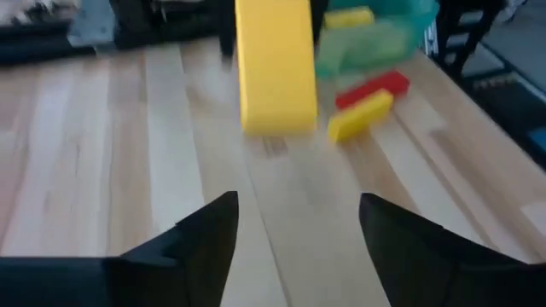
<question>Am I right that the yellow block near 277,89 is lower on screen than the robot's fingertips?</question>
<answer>No.</answer>
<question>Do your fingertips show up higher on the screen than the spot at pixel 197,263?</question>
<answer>Yes.</answer>
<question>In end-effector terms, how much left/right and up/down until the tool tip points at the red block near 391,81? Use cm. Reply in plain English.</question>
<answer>Centering the claw on the red block near 391,81 means moving it 12.4 cm right and 2.8 cm up.</answer>
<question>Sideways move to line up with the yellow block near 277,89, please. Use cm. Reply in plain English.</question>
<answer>To line the gripper up with the yellow block near 277,89, it needs to move 0.9 cm left.</answer>
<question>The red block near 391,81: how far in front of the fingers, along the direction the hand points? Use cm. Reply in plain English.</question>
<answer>In the pointing direction, the distance still to close between the jaws and the red block near 391,81 is 23.4 cm.</answer>
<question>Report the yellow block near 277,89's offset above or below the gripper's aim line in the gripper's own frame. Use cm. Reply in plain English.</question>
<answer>In the gripper frame, the yellow block near 277,89's up/down displacement from the approach line is 4.3 cm up.</answer>
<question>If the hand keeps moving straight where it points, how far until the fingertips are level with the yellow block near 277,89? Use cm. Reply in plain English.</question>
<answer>Only counting the approach direction, the yellow block near 277,89 is forward of the fingertip plane by 1.1 cm.</answer>
